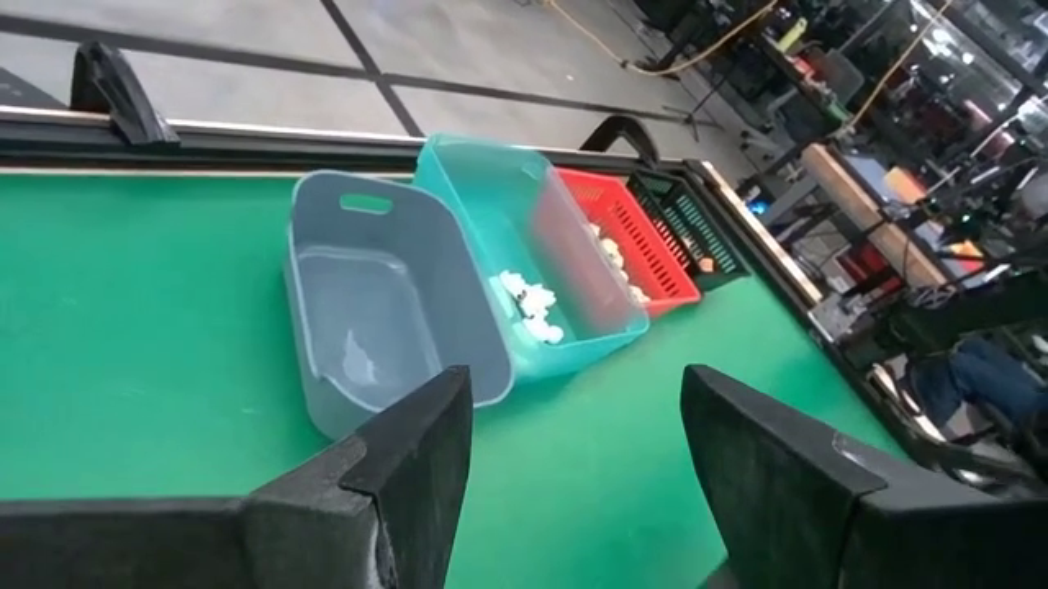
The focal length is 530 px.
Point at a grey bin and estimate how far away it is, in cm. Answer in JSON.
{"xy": [390, 308], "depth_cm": 34.4}
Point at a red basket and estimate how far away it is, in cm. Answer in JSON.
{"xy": [613, 211], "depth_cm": 54.2}
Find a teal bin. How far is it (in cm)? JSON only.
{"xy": [496, 182], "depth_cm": 46.1}
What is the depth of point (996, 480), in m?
0.660
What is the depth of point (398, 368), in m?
0.320
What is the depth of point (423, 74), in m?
2.325
